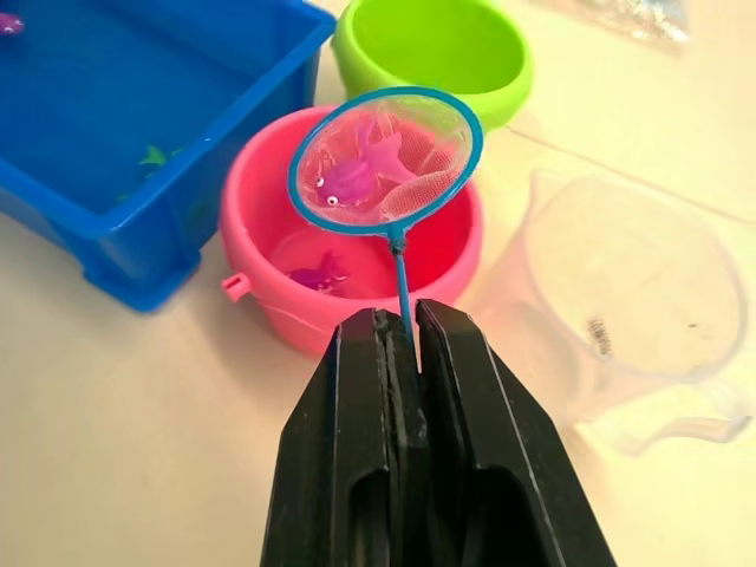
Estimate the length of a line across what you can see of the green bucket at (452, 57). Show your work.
True size ~ 11.4 cm
Opposite edges: (337, 28), (531, 77)
Apparent size = sqrt((531 - 337)**2 + (77 - 28)**2) = 200 px
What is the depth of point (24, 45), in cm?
29.8
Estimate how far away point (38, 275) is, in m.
0.236
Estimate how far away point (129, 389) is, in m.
0.222
